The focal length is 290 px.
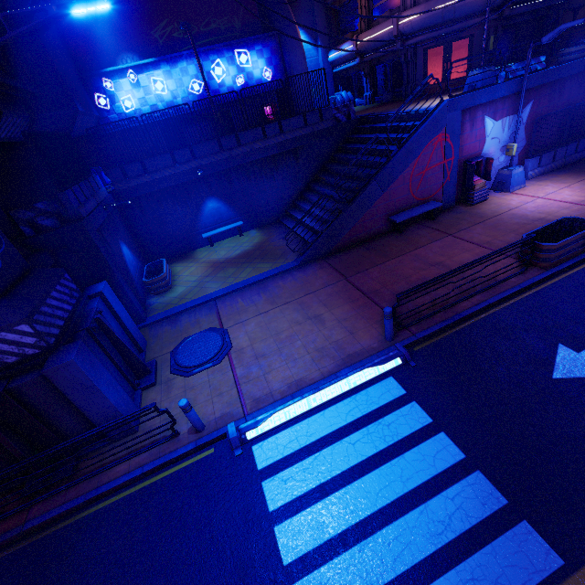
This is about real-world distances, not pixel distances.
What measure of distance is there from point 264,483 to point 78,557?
3.77m

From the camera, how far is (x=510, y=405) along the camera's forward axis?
6.16 meters

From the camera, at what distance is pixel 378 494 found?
5383 millimetres

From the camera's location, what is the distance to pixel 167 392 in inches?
332

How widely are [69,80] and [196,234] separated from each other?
29.9 feet

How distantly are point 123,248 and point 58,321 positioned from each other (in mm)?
7068

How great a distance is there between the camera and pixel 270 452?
650cm

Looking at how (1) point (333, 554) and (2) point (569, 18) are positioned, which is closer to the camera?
(1) point (333, 554)

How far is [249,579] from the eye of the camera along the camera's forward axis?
481cm

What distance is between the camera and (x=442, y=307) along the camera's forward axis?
863cm

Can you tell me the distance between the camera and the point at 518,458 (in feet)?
17.5

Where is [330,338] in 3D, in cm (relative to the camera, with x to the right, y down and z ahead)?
(113, 138, 875)

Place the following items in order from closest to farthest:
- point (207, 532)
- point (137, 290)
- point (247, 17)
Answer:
point (207, 532), point (137, 290), point (247, 17)

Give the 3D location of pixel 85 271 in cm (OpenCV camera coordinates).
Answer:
(-725, -75, 1024)

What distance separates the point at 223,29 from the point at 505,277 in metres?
22.2

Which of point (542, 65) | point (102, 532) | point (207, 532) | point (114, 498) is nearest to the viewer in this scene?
point (207, 532)

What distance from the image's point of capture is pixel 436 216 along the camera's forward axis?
14.0 m

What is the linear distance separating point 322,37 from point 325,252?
78.7 feet

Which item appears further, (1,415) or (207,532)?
(1,415)

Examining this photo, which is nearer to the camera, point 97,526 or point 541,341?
point 97,526

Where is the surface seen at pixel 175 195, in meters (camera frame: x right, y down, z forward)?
(-6.28, -5.25, 15.77)

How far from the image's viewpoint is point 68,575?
17.8ft

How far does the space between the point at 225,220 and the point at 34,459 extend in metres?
13.7
